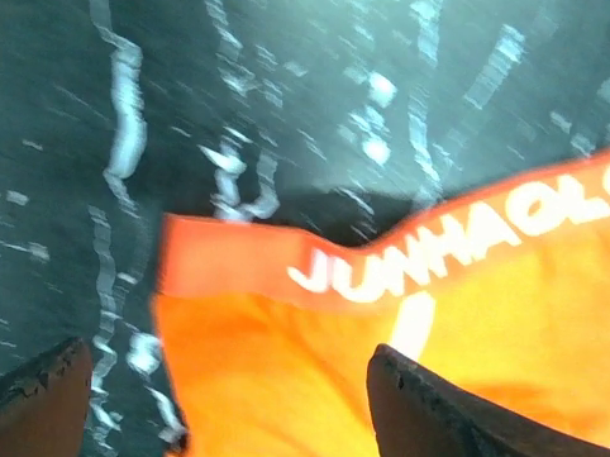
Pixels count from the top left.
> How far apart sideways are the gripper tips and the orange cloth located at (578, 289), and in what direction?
Right by 5.7 inches
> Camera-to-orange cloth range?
Around 8.8 inches
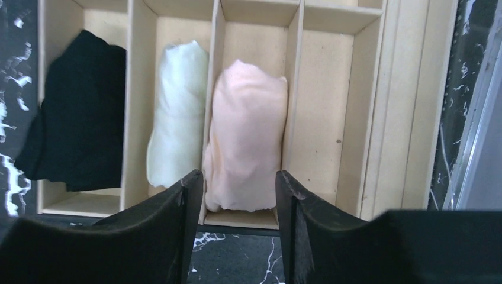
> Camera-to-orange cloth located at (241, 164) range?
Around 7.0 inches
